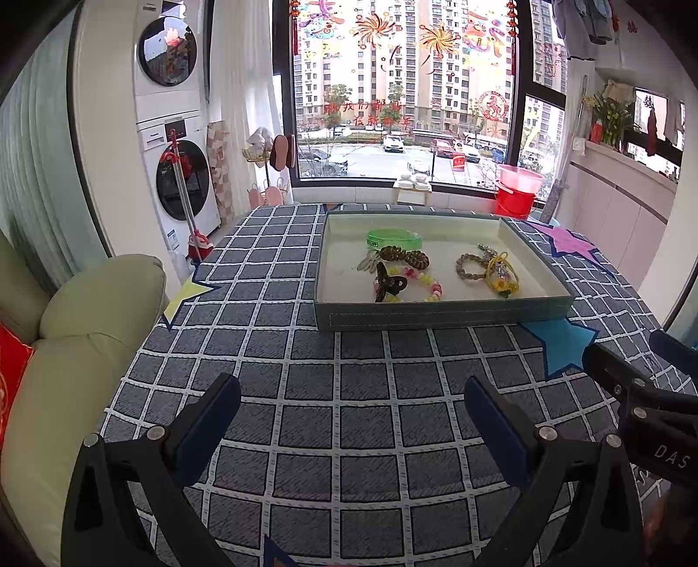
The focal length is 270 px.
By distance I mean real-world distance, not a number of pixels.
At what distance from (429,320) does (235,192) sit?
75.09 inches

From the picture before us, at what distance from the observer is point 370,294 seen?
0.922ft

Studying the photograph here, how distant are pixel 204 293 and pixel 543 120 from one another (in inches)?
96.05

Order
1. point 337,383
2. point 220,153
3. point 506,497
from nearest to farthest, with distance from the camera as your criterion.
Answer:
point 506,497 → point 337,383 → point 220,153

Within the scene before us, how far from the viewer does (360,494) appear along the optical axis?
134 millimetres

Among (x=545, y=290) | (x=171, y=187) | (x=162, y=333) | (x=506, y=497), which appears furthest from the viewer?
(x=171, y=187)

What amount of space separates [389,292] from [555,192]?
216.3cm

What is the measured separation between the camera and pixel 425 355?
22.2 centimetres

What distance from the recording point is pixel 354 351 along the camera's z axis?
8.91 inches

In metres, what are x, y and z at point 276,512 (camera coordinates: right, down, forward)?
(-0.047, 0.132, 0.122)

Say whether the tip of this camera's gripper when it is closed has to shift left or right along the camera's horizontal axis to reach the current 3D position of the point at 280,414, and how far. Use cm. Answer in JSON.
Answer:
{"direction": "left", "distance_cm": 5.2}

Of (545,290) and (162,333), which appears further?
(545,290)

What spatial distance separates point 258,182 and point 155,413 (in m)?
1.94

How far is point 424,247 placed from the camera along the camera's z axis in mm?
360

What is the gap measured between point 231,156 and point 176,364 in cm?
182.0

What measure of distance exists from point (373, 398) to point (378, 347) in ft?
0.17

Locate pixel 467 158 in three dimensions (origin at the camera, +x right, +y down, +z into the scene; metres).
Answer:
(0.902, -1.093, 1.753)

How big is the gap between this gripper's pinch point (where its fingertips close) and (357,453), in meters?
0.07

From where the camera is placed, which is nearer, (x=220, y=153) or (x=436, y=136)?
(x=220, y=153)

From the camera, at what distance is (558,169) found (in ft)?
4.85

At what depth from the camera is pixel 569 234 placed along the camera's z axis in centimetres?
44.2

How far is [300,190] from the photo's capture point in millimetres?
1996

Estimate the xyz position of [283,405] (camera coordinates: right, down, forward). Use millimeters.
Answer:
(-51, 80, 186)

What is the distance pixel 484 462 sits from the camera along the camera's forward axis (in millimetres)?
144

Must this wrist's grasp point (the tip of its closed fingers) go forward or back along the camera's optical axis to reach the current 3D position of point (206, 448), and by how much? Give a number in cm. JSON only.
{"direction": "back", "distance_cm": 6.1}

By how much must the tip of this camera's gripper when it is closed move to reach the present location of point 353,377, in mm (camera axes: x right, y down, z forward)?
(2, 27, 76)

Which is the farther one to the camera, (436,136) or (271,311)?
(436,136)
